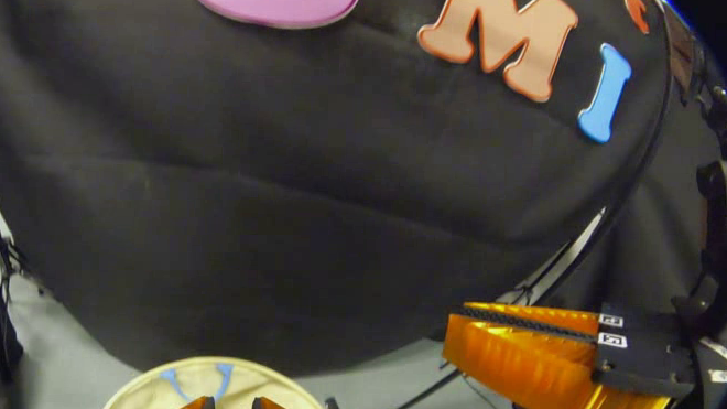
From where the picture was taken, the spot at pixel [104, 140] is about 43.0 centimeters away.
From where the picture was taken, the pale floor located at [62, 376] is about 48.7 centimeters away.
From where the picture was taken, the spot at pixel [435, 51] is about 52.9 centimeters away.
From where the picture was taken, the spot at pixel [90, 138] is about 42.0 centimeters away.
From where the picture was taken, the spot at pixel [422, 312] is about 79.2 centimeters away.
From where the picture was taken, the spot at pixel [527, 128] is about 67.2 centimeters away.
